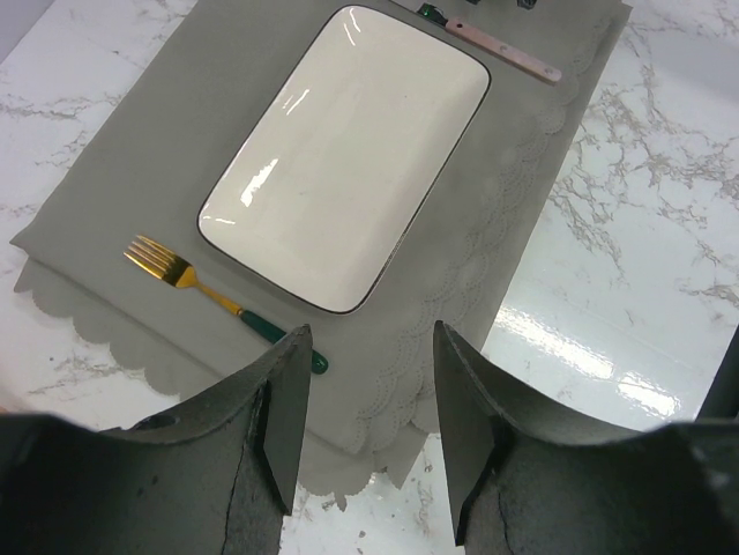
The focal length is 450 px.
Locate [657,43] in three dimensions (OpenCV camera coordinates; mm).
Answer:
(265, -221, 421)

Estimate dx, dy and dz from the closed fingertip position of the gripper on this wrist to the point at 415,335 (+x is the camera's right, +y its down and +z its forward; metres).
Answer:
(0.033, 0.027, 0.215)

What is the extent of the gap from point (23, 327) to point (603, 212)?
508 millimetres

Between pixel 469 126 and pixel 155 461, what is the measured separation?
0.398 meters

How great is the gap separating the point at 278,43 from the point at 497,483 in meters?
0.449

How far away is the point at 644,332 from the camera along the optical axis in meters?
0.369

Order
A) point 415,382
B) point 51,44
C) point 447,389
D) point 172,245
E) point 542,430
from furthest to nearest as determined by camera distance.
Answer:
1. point 51,44
2. point 172,245
3. point 415,382
4. point 447,389
5. point 542,430

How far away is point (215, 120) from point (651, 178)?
0.393 metres

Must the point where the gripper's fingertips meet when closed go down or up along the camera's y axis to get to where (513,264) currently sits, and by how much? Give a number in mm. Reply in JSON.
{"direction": "up", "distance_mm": 31}

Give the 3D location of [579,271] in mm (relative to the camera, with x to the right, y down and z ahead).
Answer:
(171, -6, 381)

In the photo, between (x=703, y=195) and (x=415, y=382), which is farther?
(x=703, y=195)

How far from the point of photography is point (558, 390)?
362 mm

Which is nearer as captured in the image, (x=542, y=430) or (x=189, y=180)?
(x=542, y=430)

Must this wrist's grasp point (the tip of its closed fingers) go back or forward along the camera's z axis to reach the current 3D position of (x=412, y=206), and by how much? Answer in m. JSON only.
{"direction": "forward", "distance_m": 0.211}

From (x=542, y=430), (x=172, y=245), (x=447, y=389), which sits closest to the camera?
(x=542, y=430)

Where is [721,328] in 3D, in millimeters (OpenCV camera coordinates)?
(284, 41, 368)

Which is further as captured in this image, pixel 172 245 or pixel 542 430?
pixel 172 245

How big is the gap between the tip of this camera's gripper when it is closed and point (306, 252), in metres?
0.229

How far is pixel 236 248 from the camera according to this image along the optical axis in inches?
14.21

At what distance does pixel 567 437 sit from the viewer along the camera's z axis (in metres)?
0.061

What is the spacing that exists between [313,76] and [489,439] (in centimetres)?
38.6

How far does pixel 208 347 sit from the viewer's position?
1.204 feet

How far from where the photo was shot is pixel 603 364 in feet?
1.197

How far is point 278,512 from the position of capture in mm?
99

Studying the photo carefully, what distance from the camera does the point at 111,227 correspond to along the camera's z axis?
38.9 cm

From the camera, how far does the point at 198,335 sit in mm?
369

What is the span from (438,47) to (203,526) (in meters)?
0.408
